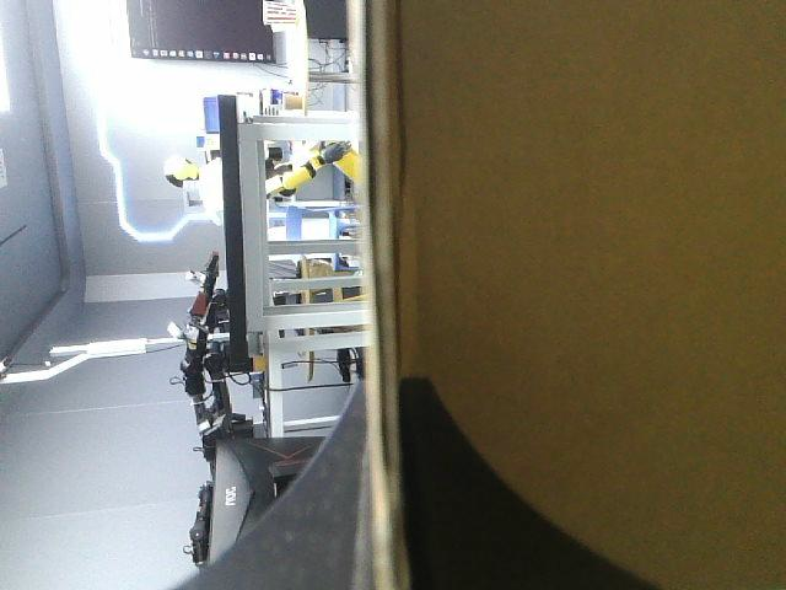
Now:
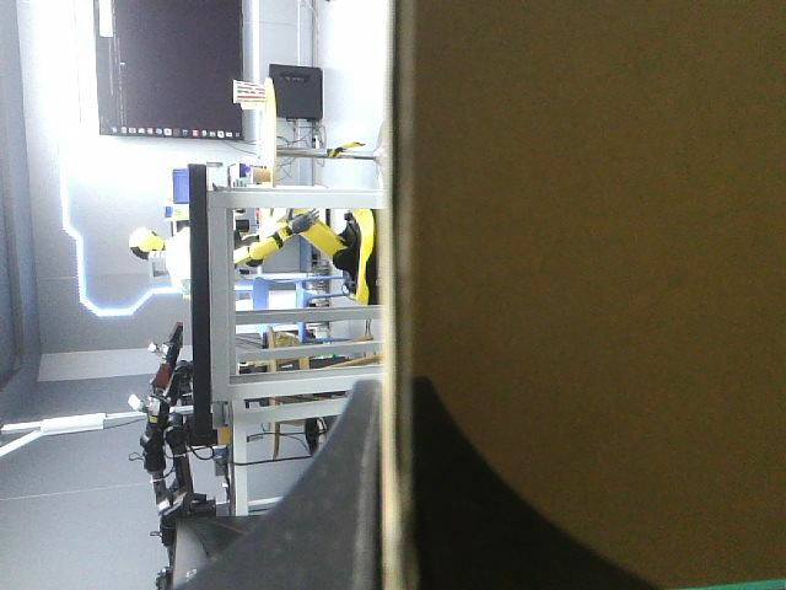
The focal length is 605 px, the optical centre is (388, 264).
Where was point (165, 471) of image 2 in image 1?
[204, 394]
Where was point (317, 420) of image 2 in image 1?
[349, 351]
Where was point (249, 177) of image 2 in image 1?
[281, 104]
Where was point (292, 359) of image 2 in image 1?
[326, 288]
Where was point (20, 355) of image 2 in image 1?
[66, 277]
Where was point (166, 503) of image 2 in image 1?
[206, 424]
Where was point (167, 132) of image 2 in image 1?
[198, 54]
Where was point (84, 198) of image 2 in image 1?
[119, 124]
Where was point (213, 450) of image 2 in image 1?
[250, 376]
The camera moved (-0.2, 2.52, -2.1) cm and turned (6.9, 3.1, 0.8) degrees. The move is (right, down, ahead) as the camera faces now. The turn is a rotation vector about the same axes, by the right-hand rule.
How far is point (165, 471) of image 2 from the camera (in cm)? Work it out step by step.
Match in image 1: (204, 394)
Lens distortion: small
With the camera's turn undone = (204, 394) rotated by (-6.9, -3.1, -0.8) degrees = (163, 479)
Parallax in y = 479 - 471 = 8 px, too small to triangulate
Depth by eye: about 200.3 cm
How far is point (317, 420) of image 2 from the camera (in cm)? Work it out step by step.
Match in image 1: (349, 351)
Lens distortion: small
With the camera's turn undone = (349, 351) rotated by (-6.9, -3.1, -0.8) degrees = (316, 428)
Parallax in y = 428 - 420 = 8 px, too small to triangulate
Depth by eye: about 231.6 cm
